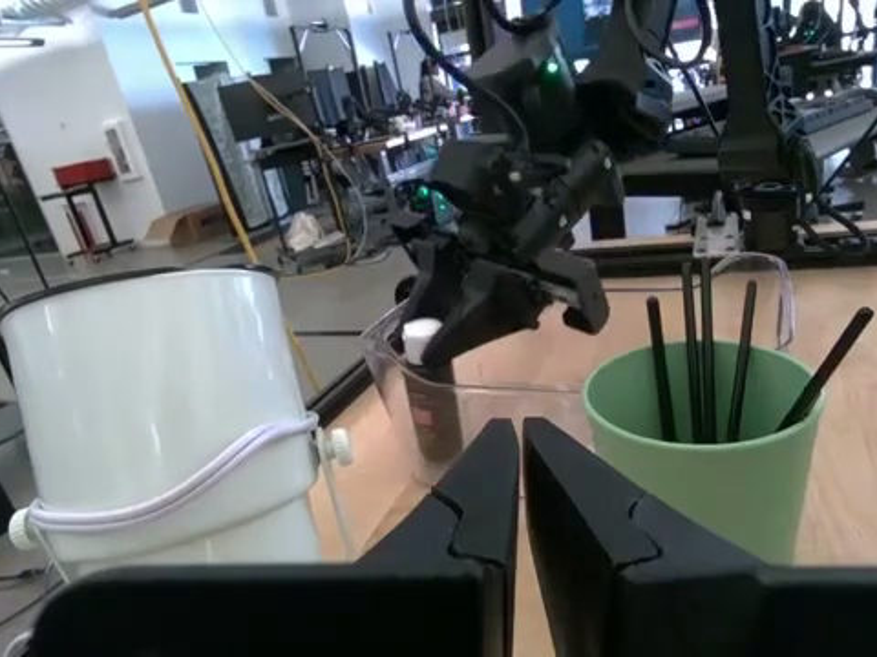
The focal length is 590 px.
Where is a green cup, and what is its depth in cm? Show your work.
Pixel: (731, 484)
Opposite edges: (590, 420), (809, 464)
Size in the image = sqrt((809 - 590)^2 + (464 - 420)^2) = 223 px
Real size: about 7.4 cm
Depth = focal length * real size / size in the image = 590 * 7.4 / 223 = 19.6 cm
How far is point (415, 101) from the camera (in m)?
4.816
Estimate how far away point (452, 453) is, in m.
0.385
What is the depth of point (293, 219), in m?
4.670
